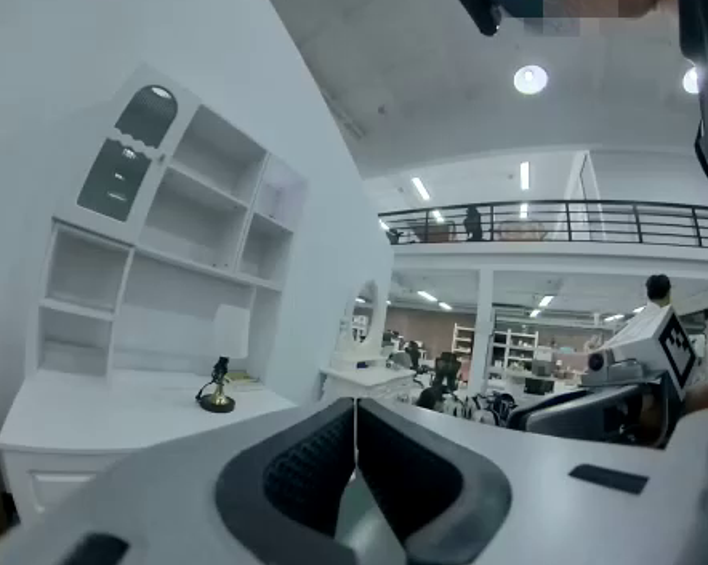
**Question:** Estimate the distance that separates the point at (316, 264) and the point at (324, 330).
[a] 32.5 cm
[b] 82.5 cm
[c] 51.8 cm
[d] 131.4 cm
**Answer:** c

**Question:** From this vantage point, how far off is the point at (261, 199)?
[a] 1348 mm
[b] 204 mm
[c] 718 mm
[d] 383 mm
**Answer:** a

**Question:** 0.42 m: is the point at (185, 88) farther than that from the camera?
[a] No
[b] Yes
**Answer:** b

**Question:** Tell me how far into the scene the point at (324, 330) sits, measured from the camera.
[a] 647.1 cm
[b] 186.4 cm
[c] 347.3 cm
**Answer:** b

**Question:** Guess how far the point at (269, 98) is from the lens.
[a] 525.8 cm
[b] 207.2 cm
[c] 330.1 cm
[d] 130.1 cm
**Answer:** d

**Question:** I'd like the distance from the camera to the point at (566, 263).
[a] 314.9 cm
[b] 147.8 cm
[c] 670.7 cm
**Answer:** a

